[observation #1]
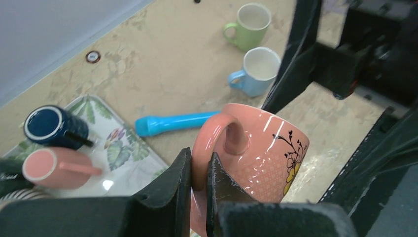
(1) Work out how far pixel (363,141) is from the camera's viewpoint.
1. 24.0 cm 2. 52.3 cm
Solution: 2. 52.3 cm
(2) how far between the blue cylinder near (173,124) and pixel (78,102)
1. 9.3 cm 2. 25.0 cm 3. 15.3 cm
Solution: 2. 25.0 cm
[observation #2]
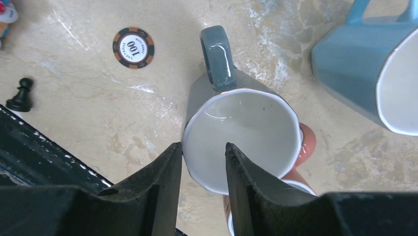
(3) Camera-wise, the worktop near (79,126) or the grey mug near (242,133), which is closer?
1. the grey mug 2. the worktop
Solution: 1. the grey mug
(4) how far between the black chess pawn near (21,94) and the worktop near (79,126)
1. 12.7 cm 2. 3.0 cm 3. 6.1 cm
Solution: 3. 6.1 cm
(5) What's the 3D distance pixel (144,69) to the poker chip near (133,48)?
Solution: 2.3 cm
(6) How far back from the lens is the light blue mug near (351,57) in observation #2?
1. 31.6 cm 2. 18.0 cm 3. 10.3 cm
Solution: 2. 18.0 cm
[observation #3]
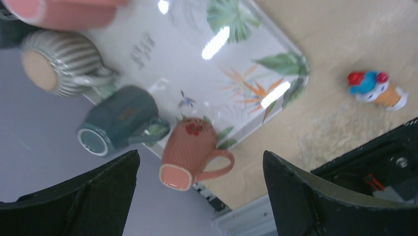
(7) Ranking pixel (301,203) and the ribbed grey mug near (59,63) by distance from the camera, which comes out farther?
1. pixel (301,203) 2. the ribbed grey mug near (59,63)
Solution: 2. the ribbed grey mug near (59,63)
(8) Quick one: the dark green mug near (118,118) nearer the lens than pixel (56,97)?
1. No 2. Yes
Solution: 2. Yes
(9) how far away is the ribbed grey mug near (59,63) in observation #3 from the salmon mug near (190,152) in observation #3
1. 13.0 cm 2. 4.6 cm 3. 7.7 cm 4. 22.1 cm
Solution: 4. 22.1 cm
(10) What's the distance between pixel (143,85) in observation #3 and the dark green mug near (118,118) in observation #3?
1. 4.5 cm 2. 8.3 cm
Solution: 2. 8.3 cm
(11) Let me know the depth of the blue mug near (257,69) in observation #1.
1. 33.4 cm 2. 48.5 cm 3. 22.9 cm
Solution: 2. 48.5 cm
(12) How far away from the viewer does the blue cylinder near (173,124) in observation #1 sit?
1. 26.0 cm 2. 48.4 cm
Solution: 2. 48.4 cm
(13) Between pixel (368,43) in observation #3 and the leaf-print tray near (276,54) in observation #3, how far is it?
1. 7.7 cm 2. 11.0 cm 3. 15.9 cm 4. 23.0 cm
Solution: 2. 11.0 cm
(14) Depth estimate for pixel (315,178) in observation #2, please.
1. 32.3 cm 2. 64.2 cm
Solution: 1. 32.3 cm
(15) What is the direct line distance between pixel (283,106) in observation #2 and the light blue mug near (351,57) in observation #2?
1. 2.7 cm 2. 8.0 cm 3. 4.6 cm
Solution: 2. 8.0 cm
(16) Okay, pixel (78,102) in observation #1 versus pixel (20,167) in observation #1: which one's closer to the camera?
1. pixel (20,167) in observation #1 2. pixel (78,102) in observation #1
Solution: 1. pixel (20,167) in observation #1
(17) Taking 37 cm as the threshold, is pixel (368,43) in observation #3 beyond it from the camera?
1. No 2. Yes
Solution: 1. No
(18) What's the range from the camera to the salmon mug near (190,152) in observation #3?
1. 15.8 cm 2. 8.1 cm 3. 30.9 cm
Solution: 3. 30.9 cm
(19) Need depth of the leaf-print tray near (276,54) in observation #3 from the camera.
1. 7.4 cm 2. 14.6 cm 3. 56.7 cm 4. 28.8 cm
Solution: 4. 28.8 cm
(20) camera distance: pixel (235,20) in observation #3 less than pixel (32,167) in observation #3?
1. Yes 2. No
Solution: 1. Yes
